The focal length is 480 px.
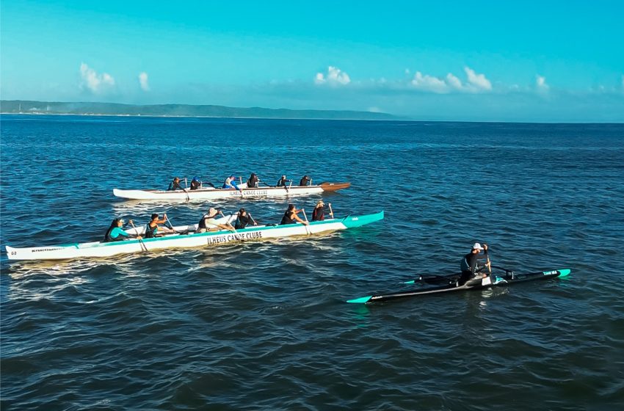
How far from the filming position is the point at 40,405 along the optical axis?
36.5 feet

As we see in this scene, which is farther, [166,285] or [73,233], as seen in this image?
[73,233]

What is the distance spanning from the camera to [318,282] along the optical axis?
63.4 feet

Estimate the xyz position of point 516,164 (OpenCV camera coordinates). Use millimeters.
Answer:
(28273, -5736, 65750)

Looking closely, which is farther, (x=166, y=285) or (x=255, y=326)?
(x=166, y=285)

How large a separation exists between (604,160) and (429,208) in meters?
51.4

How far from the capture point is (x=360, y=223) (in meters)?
28.4

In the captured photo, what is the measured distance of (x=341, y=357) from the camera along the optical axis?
13453 millimetres

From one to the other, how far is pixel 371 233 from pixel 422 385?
15.2 meters

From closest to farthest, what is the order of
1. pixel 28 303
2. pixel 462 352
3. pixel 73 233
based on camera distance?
pixel 462 352 < pixel 28 303 < pixel 73 233

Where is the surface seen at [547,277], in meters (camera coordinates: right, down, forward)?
(9.66, 2.97, 19.52)

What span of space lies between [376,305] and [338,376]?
4.90 m

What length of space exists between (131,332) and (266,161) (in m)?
53.2

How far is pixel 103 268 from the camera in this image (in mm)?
20469

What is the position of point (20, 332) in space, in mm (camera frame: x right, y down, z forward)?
(-9059, 3941, 14797)

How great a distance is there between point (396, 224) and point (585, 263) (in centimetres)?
1077

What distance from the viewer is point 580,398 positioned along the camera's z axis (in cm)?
1175

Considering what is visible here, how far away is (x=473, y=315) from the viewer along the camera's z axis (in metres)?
16.4

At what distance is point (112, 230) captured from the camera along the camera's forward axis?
875 inches

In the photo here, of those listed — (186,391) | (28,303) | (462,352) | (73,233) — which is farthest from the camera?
(73,233)

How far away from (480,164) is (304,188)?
35.1 metres

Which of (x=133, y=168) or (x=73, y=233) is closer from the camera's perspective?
(x=73, y=233)

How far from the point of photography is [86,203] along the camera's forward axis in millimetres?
34062
